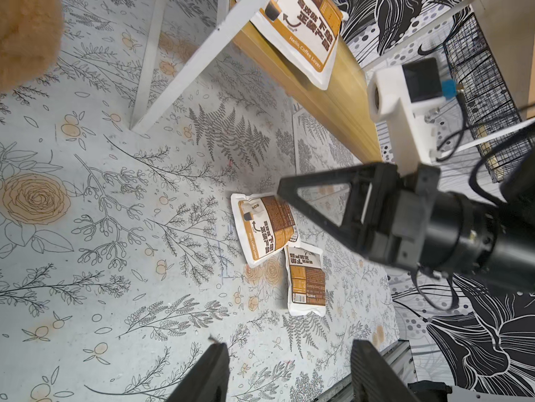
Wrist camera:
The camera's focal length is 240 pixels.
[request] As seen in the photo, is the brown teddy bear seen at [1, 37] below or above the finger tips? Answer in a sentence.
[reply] In the photo, the brown teddy bear seen at [1, 37] is above the finger tips.
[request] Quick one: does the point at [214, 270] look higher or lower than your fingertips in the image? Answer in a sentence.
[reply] In the image, the point at [214, 270] appears higher than the fingertips.
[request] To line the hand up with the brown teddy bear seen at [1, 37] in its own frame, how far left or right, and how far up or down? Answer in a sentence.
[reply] Aligning the claw with the brown teddy bear seen at [1, 37] in the gripper's frame takes 170 mm to the left and 111 mm up.
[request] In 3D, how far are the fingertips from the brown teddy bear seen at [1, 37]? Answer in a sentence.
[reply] Right now, the brown teddy bear seen at [1, 37] is 232 mm from the gripper tips.
